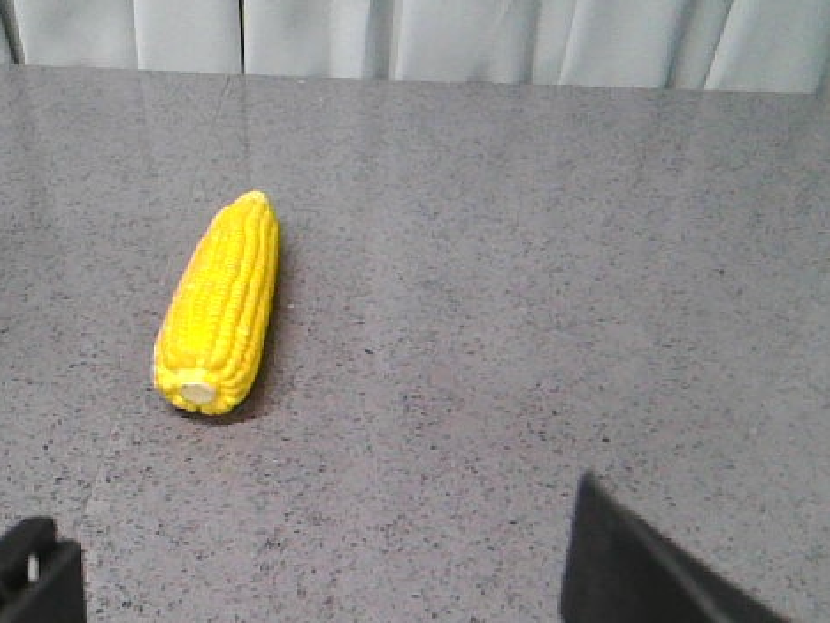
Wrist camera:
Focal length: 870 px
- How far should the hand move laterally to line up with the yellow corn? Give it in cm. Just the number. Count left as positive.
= 5
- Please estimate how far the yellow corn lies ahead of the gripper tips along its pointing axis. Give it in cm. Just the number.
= 28
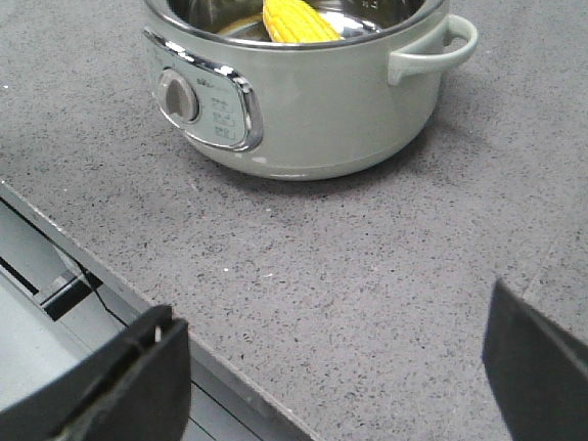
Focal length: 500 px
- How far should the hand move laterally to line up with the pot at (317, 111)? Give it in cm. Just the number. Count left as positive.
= 1
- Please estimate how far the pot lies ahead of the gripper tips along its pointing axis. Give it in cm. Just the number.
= 25
